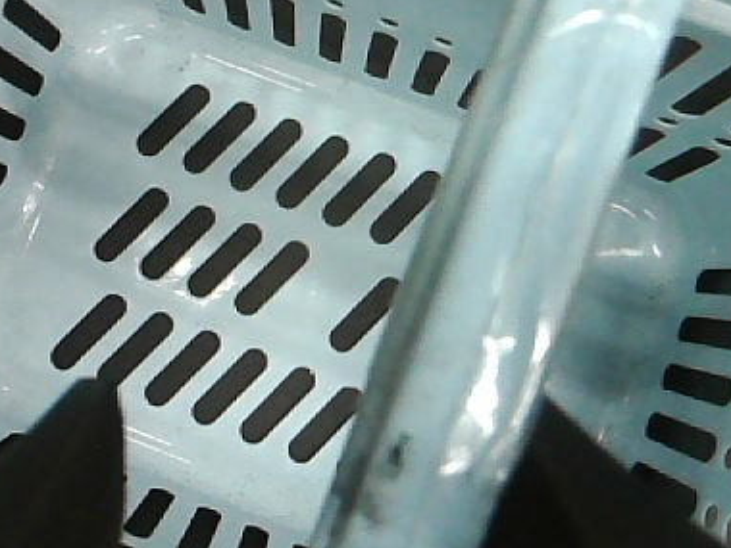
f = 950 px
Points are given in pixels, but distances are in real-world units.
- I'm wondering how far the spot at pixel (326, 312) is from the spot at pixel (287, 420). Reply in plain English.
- Straight line: 41 millimetres.
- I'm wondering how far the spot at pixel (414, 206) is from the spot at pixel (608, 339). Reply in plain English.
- Straight line: 83 millimetres.
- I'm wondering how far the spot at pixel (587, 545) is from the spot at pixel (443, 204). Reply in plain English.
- Straight line: 32 millimetres.
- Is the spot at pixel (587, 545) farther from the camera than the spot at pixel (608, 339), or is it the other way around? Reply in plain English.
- My answer is the spot at pixel (608, 339).
